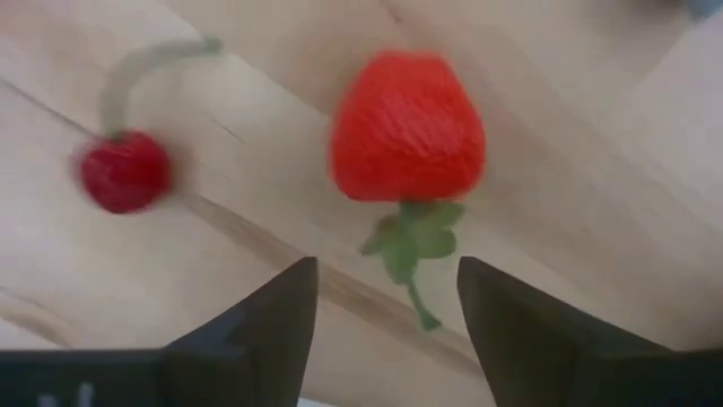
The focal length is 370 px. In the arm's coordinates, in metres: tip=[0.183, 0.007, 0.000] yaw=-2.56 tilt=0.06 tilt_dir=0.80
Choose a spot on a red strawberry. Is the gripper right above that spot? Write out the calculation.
Red strawberry: pixel (409, 127)
Where the gripper would land: (392, 237)
Offset right in the picture ≈ 0.002 m
Offset up in the picture ≈ 0.044 m
Picture right, in the arm's axes = (cos(yaw), sin(yaw)) = (cos(-2.56), sin(-2.56)) = (-0.836, -0.549)
Picture up, in the arm's axes = (-sin(yaw), cos(yaw)) = (0.549, -0.836)
Move = offset right × picture right + offset up × picture up = 0.002 × (-0.836, -0.549) + 0.044 × (0.549, -0.836) = (0.022, -0.038) m
Target = tip + move = (0.183, 0.007) + (0.022, -0.038) = (0.205, -0.031) m
Length of the move = √(0.022² + (-0.038)²) = 0.044 m
Lined up (within 0.02 m)? 0.044 ≥ 0.02, so no
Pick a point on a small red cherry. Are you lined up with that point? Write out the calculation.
Small red cherry: pixel (124, 172)
Where the gripper would land: (392, 237)
Offset right in the picture ≈ -0.080 m
Offset up in the picture ≈ 0.027 m
Picture right, in the arm's axes = (cos(yaw), sin(yaw)) = (cos(-2.56), sin(-2.56)) = (-0.836, -0.549)
Picture up, in the arm's axes = (-sin(yaw), cos(yaw)) = (0.549, -0.836)
Move = offset right × picture right + offset up × picture up = -0.080 × (-0.836, -0.549) + 0.027 × (0.549, -0.836) = (0.082, 0.021) m
Target = tip + move = (0.183, 0.007) + (0.082, 0.021) = (0.265, 0.028) m
Length of the move = √(0.082² + 0.021²) = 0.085 m
Lined up (within 0.02 m)? 0.085 ≥ 0.02, so no
